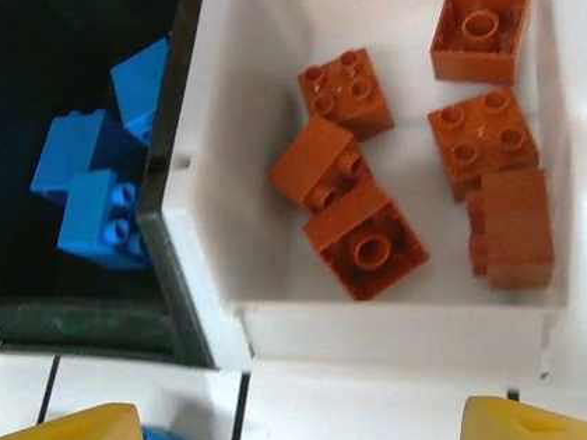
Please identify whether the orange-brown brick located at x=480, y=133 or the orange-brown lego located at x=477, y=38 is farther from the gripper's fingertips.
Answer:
the orange-brown lego
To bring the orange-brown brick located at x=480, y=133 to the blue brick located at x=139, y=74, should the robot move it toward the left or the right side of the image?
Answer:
left
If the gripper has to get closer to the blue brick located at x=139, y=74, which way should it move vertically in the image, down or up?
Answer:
up
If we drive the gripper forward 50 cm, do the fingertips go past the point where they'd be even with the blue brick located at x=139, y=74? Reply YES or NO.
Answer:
YES
